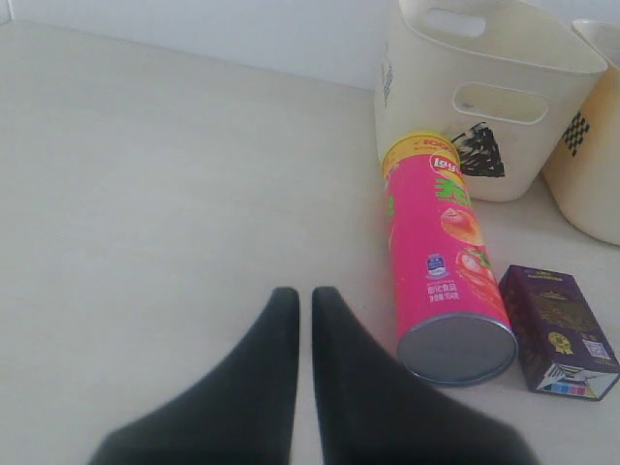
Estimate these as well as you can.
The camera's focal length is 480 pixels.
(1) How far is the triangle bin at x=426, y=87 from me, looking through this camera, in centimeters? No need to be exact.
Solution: ~41 cm
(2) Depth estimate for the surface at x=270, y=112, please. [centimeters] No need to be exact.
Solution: ~56 cm
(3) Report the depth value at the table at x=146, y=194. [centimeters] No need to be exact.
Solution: ~41 cm
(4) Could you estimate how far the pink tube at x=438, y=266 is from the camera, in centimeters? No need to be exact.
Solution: ~30 cm
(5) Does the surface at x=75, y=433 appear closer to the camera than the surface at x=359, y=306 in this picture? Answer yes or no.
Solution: Yes
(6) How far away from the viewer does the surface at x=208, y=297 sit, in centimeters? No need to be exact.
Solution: ~33 cm
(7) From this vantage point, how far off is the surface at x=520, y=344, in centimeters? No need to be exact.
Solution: ~32 cm
